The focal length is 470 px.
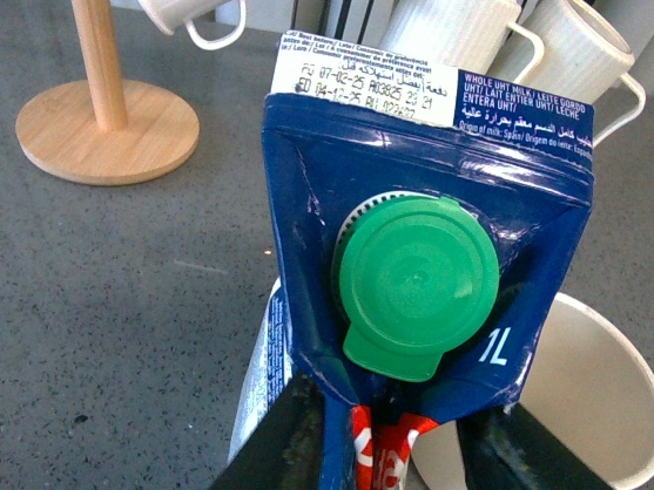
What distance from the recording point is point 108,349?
25.0 cm

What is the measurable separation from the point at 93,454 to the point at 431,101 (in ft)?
0.71

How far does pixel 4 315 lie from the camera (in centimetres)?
25.2

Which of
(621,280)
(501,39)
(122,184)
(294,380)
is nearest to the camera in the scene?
(294,380)

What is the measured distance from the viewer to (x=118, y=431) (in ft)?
0.73

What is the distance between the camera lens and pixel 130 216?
31.9 centimetres

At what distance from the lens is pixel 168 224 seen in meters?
0.32

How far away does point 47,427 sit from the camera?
218mm

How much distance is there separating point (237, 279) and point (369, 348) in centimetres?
22.6

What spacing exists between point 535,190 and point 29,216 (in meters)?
0.31

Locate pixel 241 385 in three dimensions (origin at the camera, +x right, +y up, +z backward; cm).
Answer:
(-4.6, -7.6, -25.2)

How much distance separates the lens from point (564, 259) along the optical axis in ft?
0.29

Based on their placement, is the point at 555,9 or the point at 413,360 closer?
the point at 413,360

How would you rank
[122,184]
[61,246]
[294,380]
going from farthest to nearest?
[122,184] > [61,246] > [294,380]

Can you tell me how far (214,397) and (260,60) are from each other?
379 mm

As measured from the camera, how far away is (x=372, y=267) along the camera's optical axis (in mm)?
83

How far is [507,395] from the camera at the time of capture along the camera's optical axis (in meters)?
0.08

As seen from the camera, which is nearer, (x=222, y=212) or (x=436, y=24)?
(x=436, y=24)

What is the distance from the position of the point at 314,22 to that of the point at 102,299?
0.43 metres

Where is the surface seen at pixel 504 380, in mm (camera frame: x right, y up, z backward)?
(30, -23, -78)

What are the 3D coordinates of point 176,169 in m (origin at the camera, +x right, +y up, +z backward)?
(-0.114, 0.057, -0.361)

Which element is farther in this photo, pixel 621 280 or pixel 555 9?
pixel 621 280

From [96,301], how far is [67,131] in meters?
0.15
